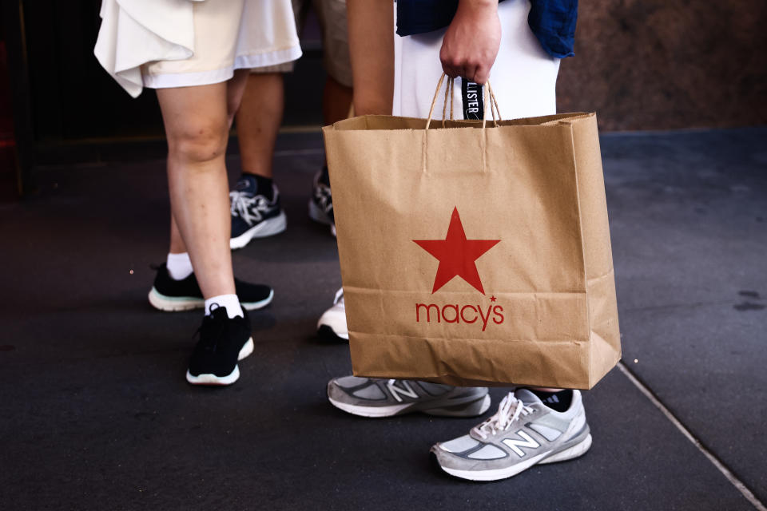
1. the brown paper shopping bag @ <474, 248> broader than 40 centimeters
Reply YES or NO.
YES
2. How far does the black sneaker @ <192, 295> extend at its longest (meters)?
0.270 meters
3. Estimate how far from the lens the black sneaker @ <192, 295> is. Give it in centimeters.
258.7 centimeters
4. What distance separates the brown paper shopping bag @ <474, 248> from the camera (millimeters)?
1737 millimeters
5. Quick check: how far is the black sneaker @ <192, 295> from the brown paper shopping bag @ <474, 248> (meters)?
1.016 meters
